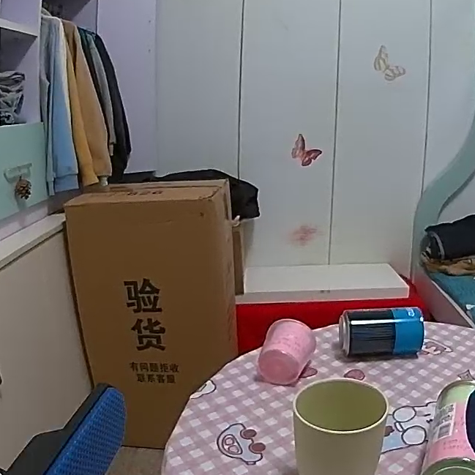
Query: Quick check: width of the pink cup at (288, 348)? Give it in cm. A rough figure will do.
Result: 6cm
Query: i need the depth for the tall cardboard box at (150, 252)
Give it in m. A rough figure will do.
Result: 1.15m
